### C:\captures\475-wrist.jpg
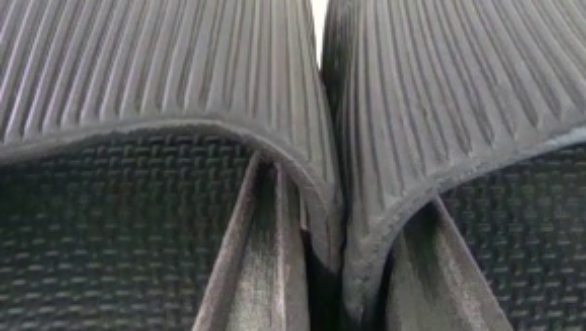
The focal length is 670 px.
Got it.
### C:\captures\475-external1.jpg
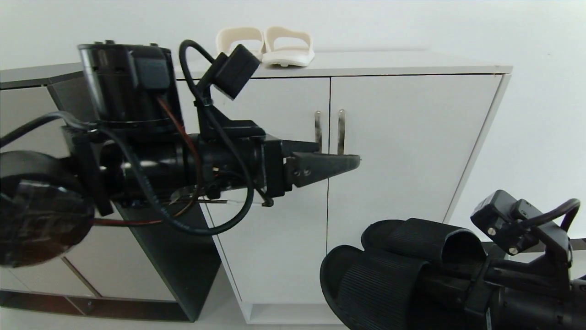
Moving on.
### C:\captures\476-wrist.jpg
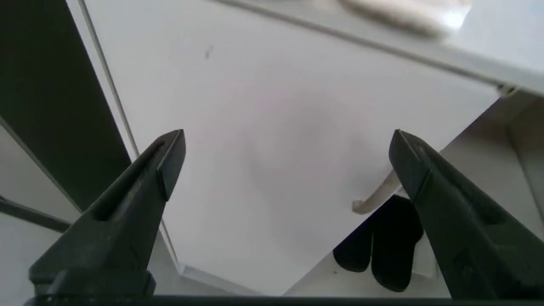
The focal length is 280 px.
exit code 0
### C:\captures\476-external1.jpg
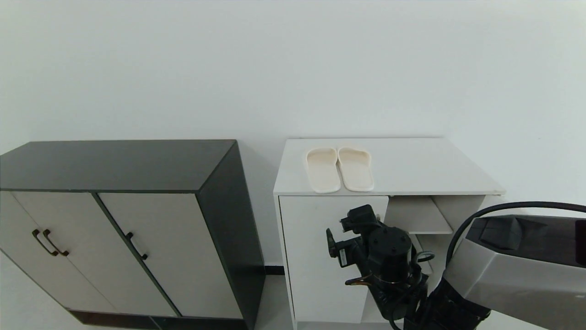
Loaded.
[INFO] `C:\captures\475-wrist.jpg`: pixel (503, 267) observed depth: 11 cm
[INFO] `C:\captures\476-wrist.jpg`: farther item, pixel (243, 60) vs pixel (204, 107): pixel (204, 107)
